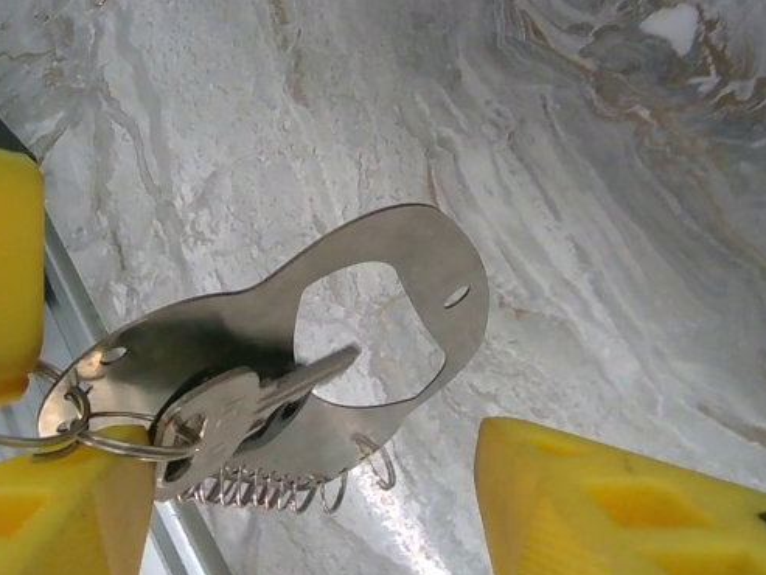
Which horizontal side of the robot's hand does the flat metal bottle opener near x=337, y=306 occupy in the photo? Right.
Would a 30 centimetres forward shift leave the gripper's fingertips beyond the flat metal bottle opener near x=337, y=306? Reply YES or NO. YES.
